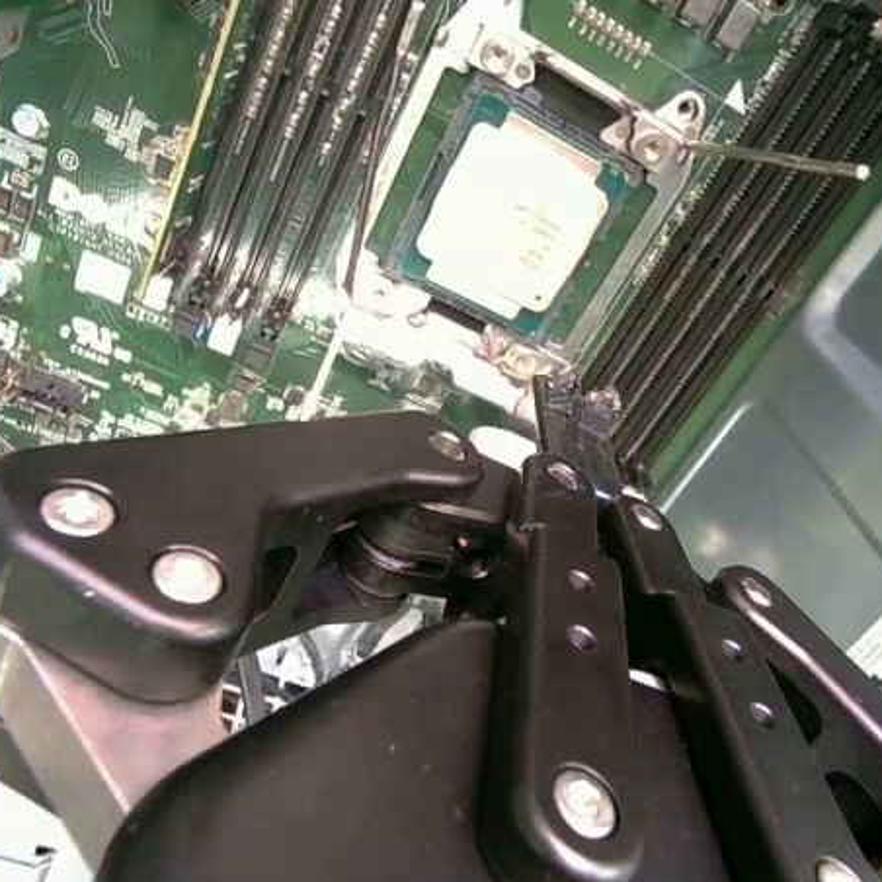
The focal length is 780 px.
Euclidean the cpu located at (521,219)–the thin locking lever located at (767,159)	2.6 in
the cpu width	1.7 in
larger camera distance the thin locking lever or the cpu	the cpu
